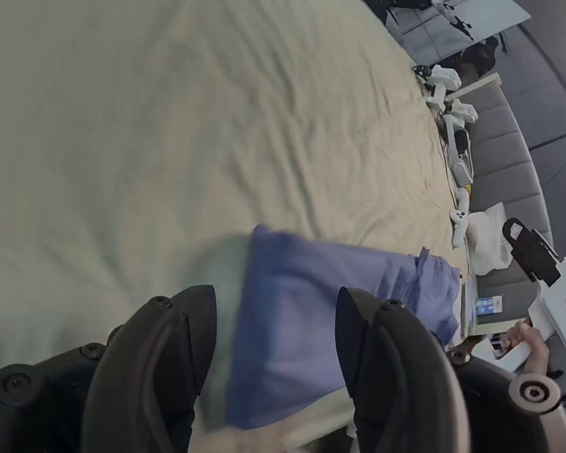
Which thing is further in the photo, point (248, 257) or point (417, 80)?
point (417, 80)

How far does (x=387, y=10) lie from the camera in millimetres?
1838

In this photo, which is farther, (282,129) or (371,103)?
(371,103)

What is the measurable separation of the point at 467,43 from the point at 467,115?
195.1 centimetres

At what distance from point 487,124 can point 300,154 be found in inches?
48.72

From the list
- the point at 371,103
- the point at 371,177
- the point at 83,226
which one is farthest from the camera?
the point at 371,103

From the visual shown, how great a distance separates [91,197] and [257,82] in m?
0.181

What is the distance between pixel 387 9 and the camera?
1.846m

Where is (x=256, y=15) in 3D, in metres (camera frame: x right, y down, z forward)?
(-0.032, -0.249, 0.244)

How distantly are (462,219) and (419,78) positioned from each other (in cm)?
67.5

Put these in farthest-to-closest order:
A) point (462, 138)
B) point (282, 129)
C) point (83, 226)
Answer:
point (462, 138) → point (282, 129) → point (83, 226)

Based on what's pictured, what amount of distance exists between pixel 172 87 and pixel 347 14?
0.586 metres

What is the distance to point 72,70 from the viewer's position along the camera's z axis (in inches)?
4.34

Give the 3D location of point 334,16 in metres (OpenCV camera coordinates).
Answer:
(0.113, -0.433, 0.423)

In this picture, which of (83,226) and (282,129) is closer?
(83,226)

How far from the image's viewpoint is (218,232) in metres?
0.174

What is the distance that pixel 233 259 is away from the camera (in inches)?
6.99

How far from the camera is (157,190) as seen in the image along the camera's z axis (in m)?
0.148

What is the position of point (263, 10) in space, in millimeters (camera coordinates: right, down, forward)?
(-25, -270, 255)

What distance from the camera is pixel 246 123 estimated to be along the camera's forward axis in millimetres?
205

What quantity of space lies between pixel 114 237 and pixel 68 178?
0.137ft

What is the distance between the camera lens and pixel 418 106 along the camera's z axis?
706mm

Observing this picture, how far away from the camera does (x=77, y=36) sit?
11.0 centimetres
